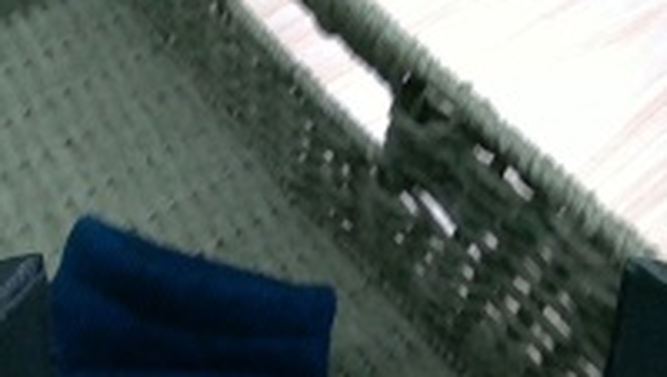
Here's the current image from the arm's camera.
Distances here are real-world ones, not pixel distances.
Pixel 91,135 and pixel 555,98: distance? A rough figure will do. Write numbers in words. Two hundred three millimetres.
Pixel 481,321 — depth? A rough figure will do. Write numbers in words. Two hundred twenty-one millimetres.
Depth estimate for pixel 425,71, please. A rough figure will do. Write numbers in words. One hundred eighty millimetres.
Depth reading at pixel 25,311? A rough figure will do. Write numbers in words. Eighty-three millimetres.
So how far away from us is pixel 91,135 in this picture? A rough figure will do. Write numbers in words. Two hundred ninety-six millimetres.
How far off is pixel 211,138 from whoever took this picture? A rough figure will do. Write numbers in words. Three hundred one millimetres.
